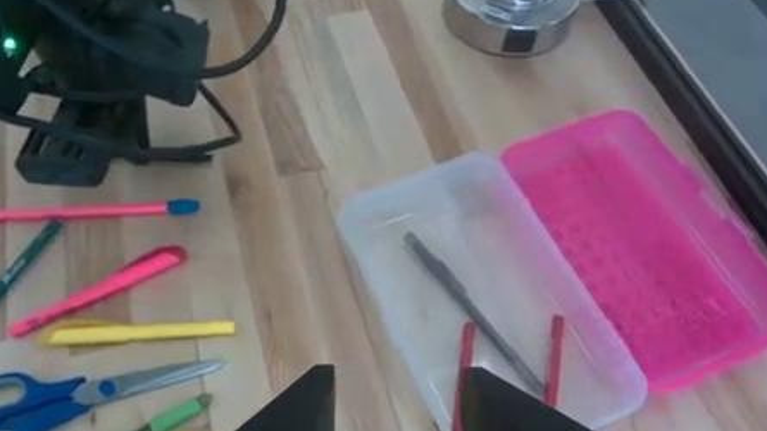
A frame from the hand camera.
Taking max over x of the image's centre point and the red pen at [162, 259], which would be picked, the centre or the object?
the centre

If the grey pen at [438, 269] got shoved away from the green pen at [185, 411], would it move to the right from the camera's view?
yes

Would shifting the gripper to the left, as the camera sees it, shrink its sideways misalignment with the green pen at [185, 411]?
yes

